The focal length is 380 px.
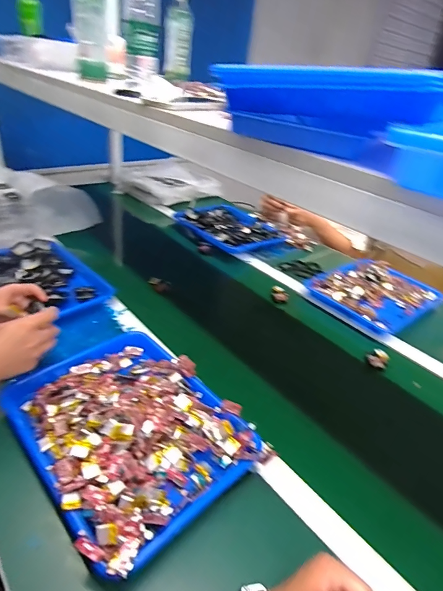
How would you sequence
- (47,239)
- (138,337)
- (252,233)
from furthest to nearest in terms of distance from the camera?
(252,233), (47,239), (138,337)

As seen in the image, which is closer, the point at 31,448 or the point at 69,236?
the point at 31,448

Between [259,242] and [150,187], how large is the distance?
0.50 m

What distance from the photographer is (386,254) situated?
2.35m

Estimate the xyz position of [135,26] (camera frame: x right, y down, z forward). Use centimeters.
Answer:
(-15.9, -50.0, 68.2)

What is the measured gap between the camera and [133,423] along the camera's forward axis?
1.672 feet

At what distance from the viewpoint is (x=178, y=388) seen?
0.61 metres

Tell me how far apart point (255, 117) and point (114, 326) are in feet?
1.63

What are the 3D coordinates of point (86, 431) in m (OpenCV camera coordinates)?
(-0.178, 0.178, 0.508)

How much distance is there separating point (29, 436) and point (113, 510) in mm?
178

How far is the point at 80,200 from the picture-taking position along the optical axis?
1.08m

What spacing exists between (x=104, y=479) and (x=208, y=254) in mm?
701

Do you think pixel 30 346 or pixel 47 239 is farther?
pixel 47 239

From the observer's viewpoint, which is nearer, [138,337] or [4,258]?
[138,337]

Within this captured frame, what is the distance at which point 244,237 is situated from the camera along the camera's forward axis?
1.11 m

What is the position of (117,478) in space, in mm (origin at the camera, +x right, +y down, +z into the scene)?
(-125, 219, 465)

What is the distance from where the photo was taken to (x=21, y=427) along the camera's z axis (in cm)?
54.2

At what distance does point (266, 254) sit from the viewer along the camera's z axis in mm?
1091

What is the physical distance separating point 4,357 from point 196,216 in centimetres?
81.5

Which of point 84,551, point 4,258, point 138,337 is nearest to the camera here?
point 84,551

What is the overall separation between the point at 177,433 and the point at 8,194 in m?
0.74

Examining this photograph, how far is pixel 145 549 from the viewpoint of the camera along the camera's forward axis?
0.41 meters

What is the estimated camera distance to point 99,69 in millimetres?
769
